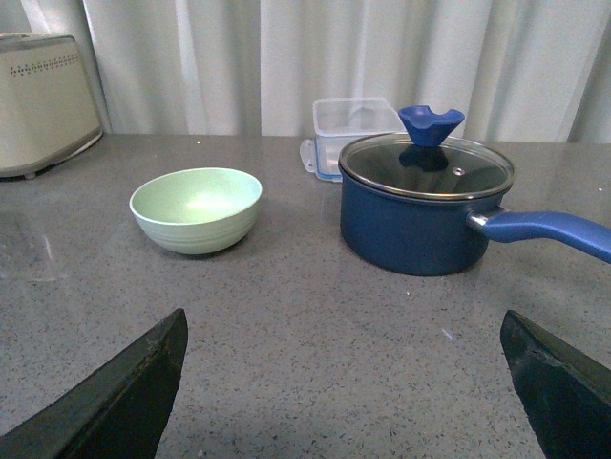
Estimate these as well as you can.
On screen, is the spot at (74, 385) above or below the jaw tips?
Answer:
The spot at (74, 385) appears below the jaw tips in the picture.
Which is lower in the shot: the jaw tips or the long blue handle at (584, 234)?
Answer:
In the shot, the jaw tips appear lower than the long blue handle at (584, 234).
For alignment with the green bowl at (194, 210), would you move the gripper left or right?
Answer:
Left for the green bowl at (194, 210).
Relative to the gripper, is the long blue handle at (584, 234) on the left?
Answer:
no
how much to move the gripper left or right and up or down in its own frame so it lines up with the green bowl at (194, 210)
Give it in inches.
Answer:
In gripper coordinates, pointing the fingers straight at the green bowl at (194, 210) calls for a shift of 6 inches left and 5 inches down.
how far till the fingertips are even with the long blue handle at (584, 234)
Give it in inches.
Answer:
6 inches forward.
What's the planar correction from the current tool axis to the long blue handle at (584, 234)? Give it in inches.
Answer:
It's 7 inches right and 2 inches down in the gripper's frame.
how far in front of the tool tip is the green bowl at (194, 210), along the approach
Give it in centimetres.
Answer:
Roughly 33 centimetres.
